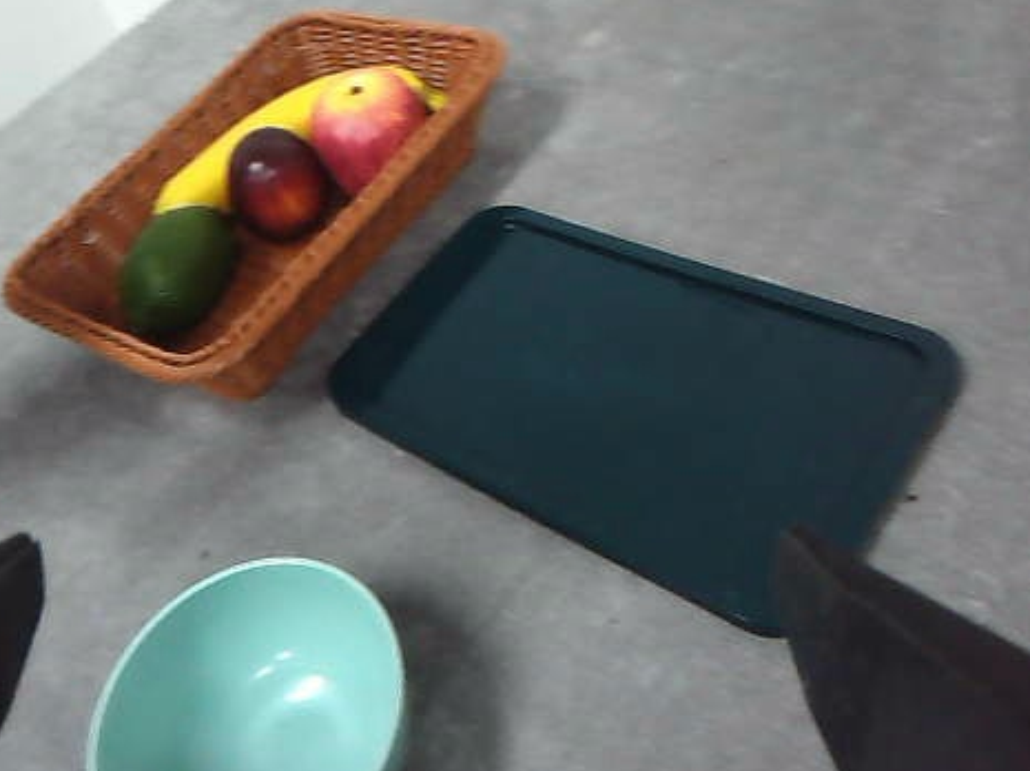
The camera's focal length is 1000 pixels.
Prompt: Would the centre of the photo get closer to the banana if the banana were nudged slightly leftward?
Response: no

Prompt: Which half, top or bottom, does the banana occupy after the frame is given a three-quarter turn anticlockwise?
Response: top

